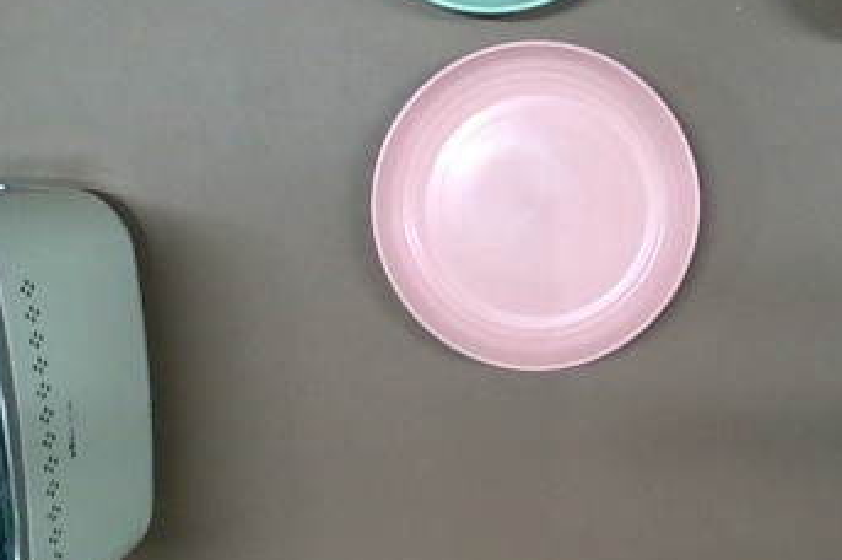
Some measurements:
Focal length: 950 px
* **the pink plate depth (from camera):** 59.2 centimetres.
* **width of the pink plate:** 19.9 centimetres.
